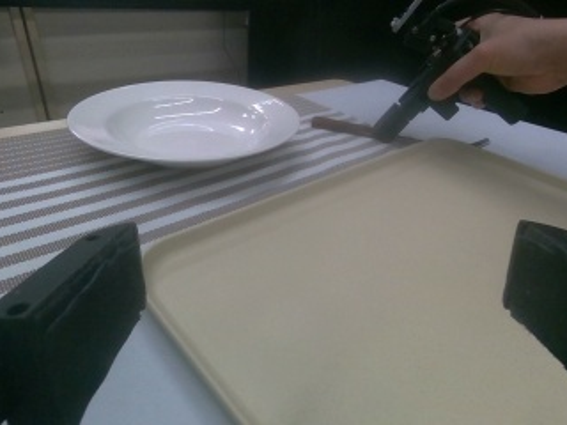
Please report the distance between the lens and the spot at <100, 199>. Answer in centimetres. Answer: approx. 29.3 centimetres
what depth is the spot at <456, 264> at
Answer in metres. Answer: approx. 0.261 metres
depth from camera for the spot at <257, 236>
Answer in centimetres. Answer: approx. 26.6 centimetres
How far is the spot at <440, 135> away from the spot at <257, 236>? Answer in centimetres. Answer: approx. 32.3 centimetres
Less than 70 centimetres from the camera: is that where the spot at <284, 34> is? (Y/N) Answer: N
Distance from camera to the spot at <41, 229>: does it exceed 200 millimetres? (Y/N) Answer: Y
